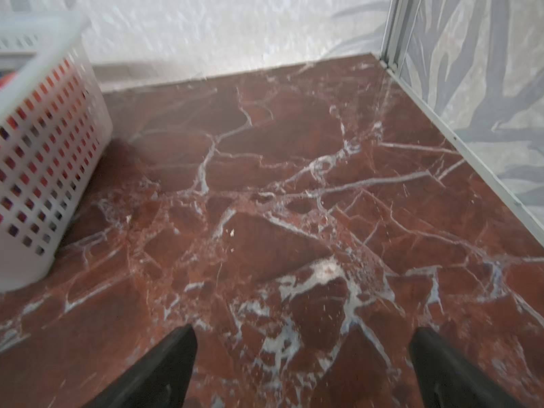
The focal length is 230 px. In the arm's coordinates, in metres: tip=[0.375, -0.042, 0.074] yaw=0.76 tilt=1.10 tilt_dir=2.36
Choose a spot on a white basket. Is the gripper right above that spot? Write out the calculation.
White basket: pixel (47, 123)
Spot straight below the gripper: (307, 354)
Error right in the picture: about -0.200 m
Error up in the picture: about 0.135 m
Picture right, in the arm's axes = (cos(yaw), sin(yaw)) = (cos(0.76), sin(0.76)) = (0.725, 0.689)
Picture up, in the arm's axes = (-sin(yaw), cos(yaw)) = (-0.689, 0.725)
Move = error right * picture right + error up * picture up = -0.200 * (0.725, 0.689) + 0.135 * (-0.689, 0.725) = (-0.238, -0.040) m
Target = tip + move = (0.375, -0.042) + (-0.238, -0.040) = (0.137, -0.082) m
Distance to move = sqrt((-0.238)^2 + (-0.040)^2) = 0.241 m
Lined up (within 0.02 m)? 0.241 >= 0.02, so no
